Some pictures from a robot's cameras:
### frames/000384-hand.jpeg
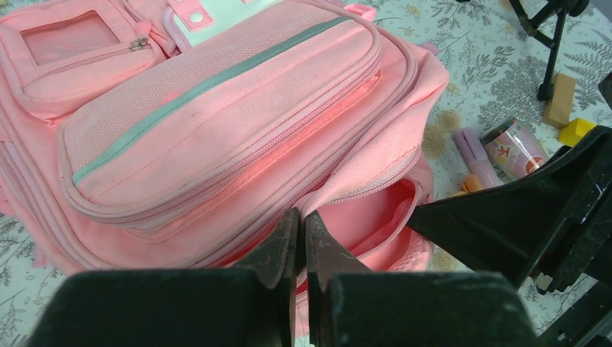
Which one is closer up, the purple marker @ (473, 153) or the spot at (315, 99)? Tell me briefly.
Pretty sure it's the spot at (315, 99).
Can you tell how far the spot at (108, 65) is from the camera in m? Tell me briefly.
Its depth is about 0.248 m.
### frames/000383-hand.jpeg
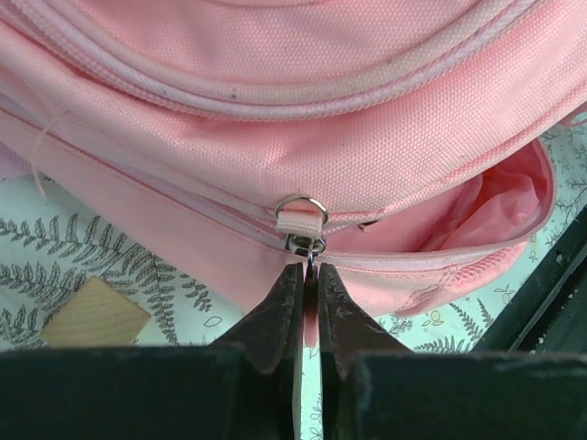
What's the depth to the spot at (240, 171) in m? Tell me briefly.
About 0.125 m from the camera.
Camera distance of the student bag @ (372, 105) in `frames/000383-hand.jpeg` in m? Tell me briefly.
The depth is 0.119 m.
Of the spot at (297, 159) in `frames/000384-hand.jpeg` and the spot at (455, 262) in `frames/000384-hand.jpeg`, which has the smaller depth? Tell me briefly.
The spot at (297, 159) in `frames/000384-hand.jpeg`.
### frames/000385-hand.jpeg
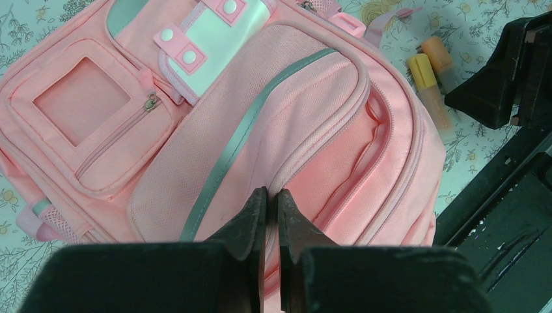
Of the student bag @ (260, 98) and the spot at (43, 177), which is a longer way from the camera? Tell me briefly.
The spot at (43, 177) sits farther back.
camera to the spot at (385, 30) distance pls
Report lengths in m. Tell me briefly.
It's 0.368 m away.
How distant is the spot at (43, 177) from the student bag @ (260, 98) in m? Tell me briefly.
Roughly 0.228 m in a straight line.
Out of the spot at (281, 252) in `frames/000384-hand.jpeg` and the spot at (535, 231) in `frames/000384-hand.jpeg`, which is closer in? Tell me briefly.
Closer: the spot at (281, 252) in `frames/000384-hand.jpeg`
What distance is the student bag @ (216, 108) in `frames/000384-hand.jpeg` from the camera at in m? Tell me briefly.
Estimated at 0.165 m.
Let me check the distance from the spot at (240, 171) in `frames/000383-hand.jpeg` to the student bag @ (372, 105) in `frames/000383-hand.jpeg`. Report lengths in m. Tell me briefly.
Around 0.042 m, point to point.
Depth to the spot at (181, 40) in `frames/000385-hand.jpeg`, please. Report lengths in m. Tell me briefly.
Roughly 0.266 m from the viewpoint.
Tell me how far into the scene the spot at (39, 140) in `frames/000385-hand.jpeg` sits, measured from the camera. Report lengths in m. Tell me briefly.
The depth is 0.258 m.
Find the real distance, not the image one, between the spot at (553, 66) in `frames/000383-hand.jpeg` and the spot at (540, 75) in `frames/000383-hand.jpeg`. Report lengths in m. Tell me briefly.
Looks like 0.004 m.
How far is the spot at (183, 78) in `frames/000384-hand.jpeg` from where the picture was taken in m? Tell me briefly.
It's about 0.176 m away.
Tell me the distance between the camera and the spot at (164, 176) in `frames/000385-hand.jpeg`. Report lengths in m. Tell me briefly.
It's roughly 0.224 m from the lens.
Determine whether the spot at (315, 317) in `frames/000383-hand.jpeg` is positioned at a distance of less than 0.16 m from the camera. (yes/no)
Yes.
